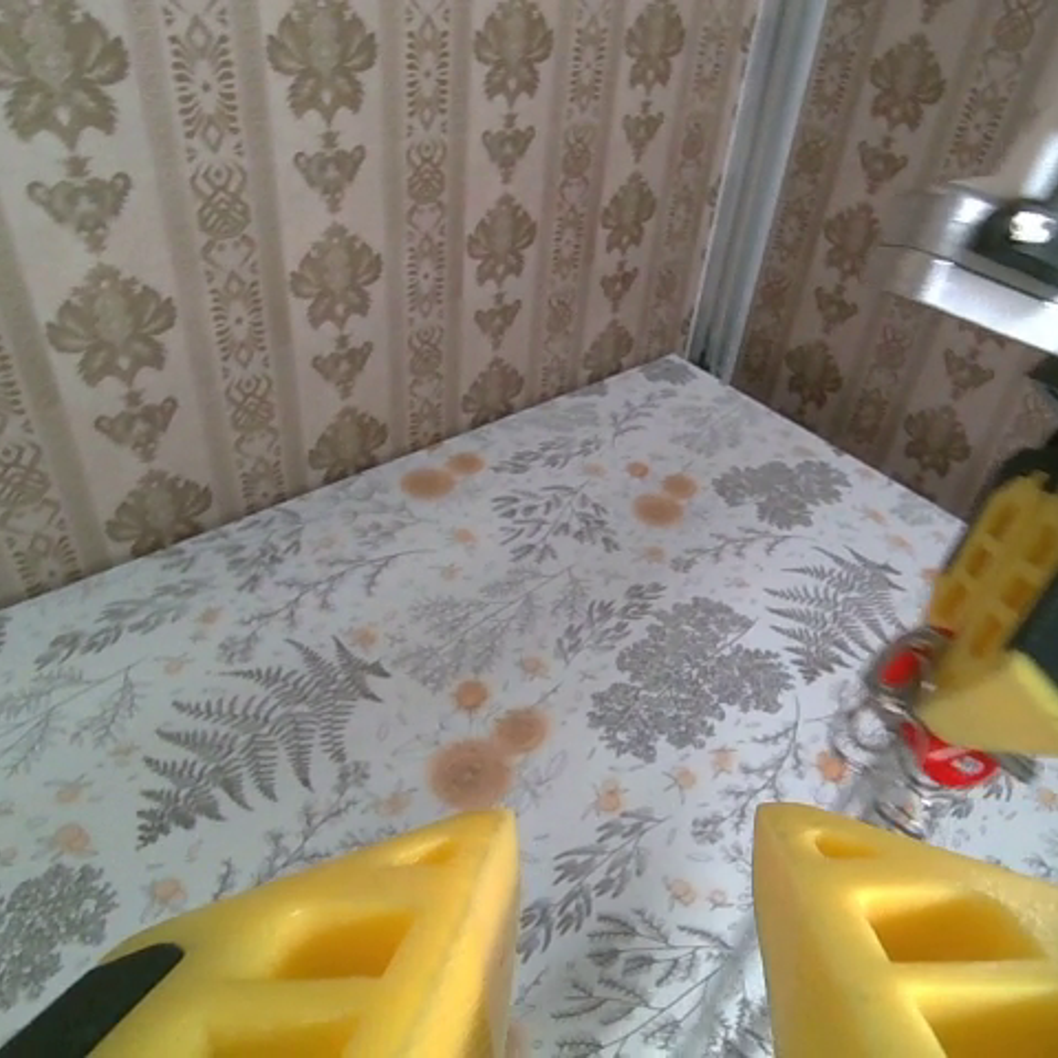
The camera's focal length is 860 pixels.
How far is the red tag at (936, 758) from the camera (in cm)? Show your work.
Physical size ~ 2.2 cm
Edges: (908, 746), (987, 780)
Apparent size = sqrt((987 - 908)**2 + (780 - 746)**2) = 86 px
Depth = focal length * physical size / apparent size = 860 * 2.2 / 86 = 22.0 cm
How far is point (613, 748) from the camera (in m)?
0.503
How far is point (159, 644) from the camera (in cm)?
51.2
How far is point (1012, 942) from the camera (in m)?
0.065
